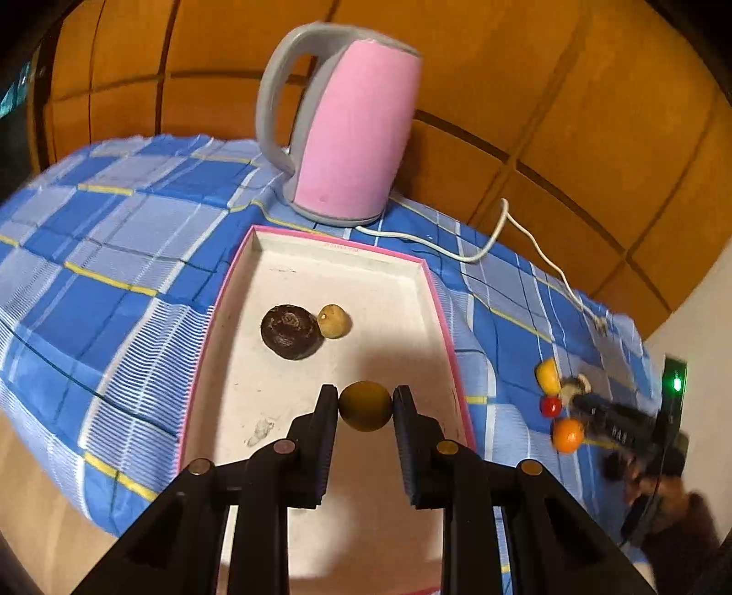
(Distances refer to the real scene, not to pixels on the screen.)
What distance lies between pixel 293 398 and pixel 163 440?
98 millimetres

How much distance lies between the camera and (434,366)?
0.784ft

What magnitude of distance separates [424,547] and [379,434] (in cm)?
9.2

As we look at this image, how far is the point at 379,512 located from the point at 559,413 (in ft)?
0.76

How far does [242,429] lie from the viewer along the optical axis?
16.2 cm

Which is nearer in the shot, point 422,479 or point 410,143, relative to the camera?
point 422,479

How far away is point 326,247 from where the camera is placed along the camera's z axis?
0.27 m

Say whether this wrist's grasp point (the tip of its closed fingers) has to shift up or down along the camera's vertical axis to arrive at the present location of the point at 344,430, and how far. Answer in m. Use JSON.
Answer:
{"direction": "down", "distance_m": 0.042}

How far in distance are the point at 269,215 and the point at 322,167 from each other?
0.286 ft

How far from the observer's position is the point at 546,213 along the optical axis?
1.420ft

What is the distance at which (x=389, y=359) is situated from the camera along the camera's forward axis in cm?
23.3

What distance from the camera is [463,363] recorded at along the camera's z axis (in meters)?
0.25

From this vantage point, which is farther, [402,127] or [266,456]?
[402,127]

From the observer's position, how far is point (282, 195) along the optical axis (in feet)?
1.10

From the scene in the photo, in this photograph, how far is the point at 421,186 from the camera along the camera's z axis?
1.516 ft

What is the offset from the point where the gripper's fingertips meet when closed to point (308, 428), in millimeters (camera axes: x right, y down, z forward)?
(-17, 0, -46)

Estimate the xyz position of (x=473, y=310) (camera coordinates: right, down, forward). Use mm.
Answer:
(129, -11, 313)

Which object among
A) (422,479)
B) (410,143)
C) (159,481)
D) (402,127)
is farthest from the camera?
(410,143)

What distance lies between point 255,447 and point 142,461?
82mm

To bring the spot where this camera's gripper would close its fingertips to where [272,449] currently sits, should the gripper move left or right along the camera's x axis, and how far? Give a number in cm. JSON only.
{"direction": "left", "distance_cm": 2.5}

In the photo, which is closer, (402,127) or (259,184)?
(402,127)

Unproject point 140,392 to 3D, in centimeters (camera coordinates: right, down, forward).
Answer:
(-15.6, 5.2, 14.6)

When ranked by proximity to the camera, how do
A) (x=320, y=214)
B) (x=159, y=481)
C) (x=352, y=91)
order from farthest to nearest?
(x=320, y=214), (x=352, y=91), (x=159, y=481)

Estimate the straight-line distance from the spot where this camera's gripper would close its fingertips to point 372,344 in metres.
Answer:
0.11

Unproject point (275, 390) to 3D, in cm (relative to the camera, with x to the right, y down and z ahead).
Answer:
(-6.2, 5.0, 18.7)

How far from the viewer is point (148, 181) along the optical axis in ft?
0.98

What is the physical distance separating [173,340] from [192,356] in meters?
0.02
